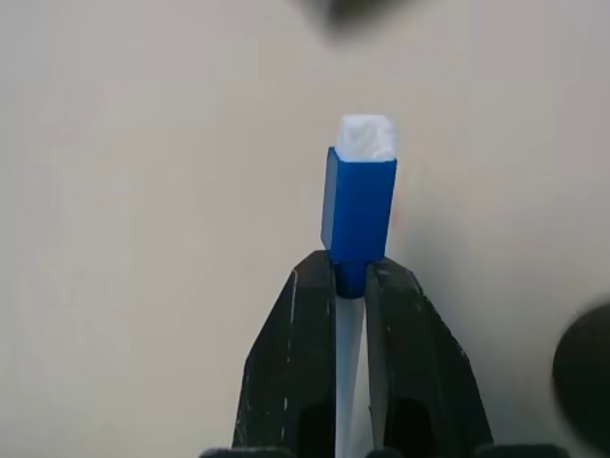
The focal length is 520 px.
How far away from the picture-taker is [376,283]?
0.358ft

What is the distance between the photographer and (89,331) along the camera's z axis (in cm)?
19.4

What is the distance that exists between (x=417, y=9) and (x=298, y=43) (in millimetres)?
50

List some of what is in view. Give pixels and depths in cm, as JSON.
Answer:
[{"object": "blue cap", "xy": [359, 197], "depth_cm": 11.3}]

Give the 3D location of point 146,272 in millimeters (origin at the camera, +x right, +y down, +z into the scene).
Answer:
(-60, 16, 197)

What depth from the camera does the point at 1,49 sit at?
0.688ft

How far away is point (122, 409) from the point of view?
191 millimetres

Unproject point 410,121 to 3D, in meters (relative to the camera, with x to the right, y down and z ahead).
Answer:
(0.041, -0.042, 0.203)

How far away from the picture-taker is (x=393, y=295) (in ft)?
0.341

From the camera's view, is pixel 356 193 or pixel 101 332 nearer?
pixel 356 193

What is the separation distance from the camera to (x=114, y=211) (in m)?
0.200

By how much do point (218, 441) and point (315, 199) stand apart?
0.096 m

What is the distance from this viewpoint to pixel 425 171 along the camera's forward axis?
20.0cm

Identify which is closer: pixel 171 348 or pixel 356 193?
pixel 356 193

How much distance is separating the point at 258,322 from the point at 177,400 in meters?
0.041

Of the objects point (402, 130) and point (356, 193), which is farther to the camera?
point (402, 130)

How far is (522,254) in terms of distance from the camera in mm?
195

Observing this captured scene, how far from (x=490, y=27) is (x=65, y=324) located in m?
0.202
